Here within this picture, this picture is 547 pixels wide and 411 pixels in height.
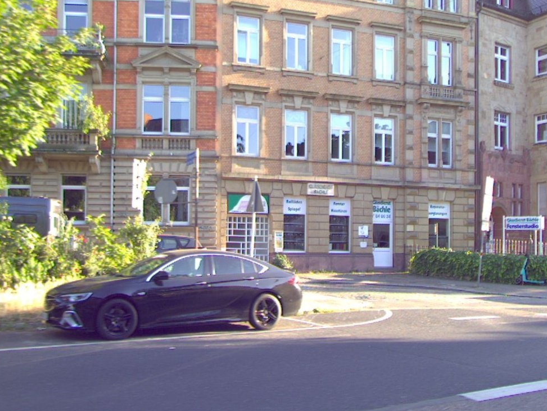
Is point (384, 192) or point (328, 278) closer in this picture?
point (328, 278)

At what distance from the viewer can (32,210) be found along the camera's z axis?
1943 cm

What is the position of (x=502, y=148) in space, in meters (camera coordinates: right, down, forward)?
(12.08, -2.84, 30.27)

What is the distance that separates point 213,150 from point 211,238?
3.76 metres

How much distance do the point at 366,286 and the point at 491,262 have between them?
724cm

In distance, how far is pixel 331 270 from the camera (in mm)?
25090

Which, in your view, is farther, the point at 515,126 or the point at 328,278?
the point at 515,126

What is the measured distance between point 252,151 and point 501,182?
13899 mm

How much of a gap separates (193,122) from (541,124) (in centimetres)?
2344

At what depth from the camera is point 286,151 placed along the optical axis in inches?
1022

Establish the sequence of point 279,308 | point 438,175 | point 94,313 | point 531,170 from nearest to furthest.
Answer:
point 94,313, point 279,308, point 438,175, point 531,170

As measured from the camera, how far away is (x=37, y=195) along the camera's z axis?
64.7 feet

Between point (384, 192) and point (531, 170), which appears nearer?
point (384, 192)

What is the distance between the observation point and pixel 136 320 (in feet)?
29.3

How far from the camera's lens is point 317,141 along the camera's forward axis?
86.1ft

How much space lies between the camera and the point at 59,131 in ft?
74.3

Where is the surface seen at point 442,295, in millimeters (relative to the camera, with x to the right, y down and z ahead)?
(5111, 2658, 17068)

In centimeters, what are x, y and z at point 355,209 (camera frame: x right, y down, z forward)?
(386, 22, 2665)

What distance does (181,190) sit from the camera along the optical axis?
25866mm

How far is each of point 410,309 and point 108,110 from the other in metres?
16.1

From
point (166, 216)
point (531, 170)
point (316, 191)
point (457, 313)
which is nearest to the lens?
point (457, 313)

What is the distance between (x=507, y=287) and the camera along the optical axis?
20.3 metres

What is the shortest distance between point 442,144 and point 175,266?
21.5m
